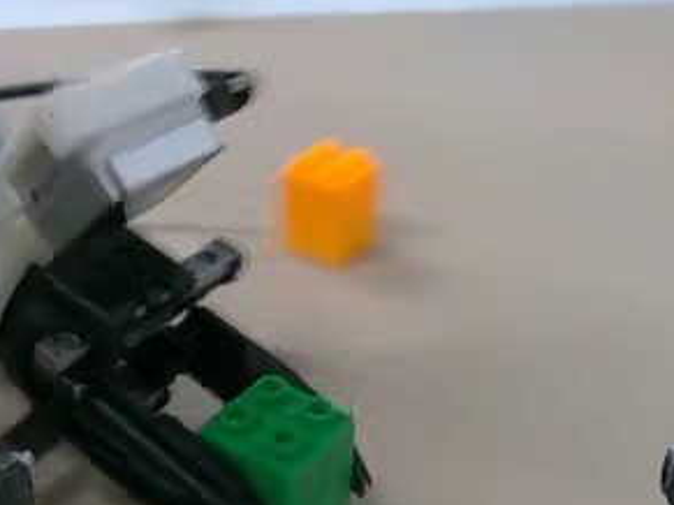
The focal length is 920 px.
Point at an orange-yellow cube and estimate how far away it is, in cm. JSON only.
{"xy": [330, 184], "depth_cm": 35.6}
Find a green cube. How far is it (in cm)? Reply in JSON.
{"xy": [283, 434], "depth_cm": 23.1}
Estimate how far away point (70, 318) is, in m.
0.245
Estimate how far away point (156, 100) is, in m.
0.221
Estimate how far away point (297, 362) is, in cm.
31.8
